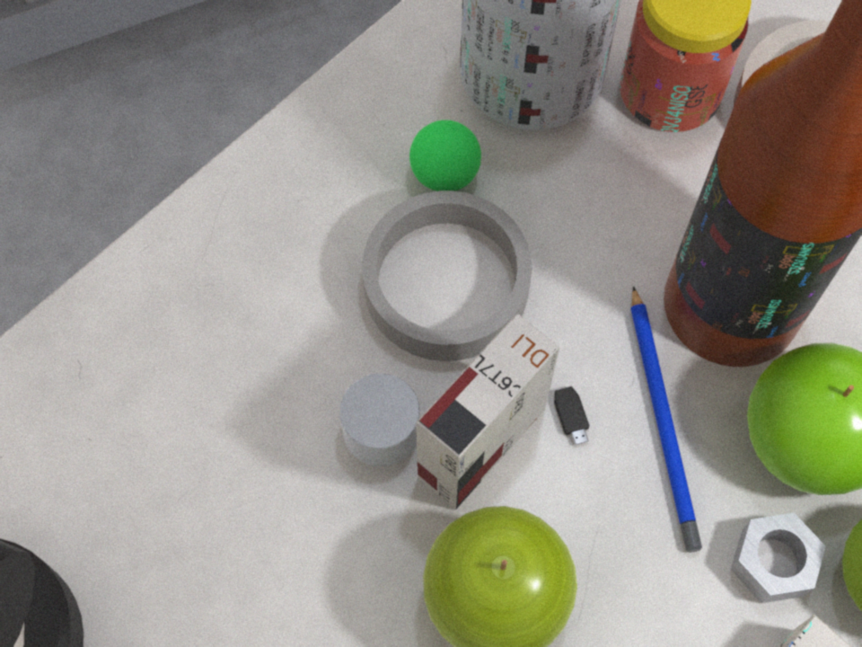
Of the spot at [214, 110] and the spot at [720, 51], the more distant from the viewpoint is the spot at [214, 110].
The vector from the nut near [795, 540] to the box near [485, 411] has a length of 18.1 cm.
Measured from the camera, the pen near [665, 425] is 70.7 cm away.
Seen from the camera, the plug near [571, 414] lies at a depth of 71.2 cm.
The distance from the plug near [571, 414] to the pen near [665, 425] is 4.9 cm.
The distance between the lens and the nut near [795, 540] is 67.8 cm.
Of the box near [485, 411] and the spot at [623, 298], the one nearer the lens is the box near [485, 411].
